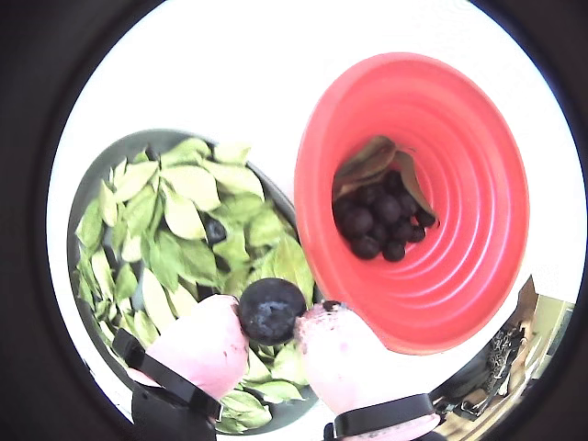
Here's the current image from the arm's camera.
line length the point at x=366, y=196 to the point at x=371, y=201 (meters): 0.004
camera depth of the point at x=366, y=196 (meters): 0.178
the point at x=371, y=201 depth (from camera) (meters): 0.177
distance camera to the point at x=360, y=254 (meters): 0.175
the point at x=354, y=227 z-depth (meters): 0.173
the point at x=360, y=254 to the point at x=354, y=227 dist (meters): 0.016
